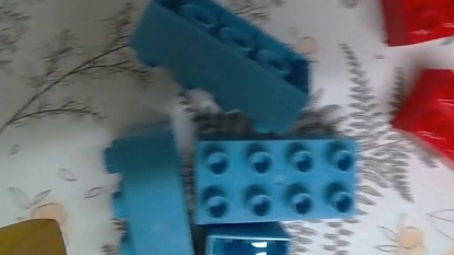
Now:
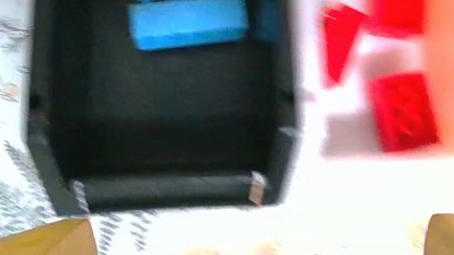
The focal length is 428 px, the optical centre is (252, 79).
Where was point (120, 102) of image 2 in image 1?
out of view
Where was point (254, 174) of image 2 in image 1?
out of view
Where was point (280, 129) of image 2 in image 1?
out of view
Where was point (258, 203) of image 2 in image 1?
out of view
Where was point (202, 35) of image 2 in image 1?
out of view
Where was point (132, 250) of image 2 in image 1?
out of view
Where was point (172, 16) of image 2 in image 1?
out of view
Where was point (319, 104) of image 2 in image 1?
out of view
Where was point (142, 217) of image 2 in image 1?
out of view
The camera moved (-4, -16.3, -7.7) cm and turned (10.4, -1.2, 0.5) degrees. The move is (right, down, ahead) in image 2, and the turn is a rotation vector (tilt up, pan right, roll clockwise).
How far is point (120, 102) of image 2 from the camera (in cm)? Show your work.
In image 1: out of view, so can't triangulate
Estimated depth ≈ 25.8 cm
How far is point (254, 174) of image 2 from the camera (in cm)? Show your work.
In image 1: out of view, so can't triangulate
Estimated depth ≈ 22.2 cm
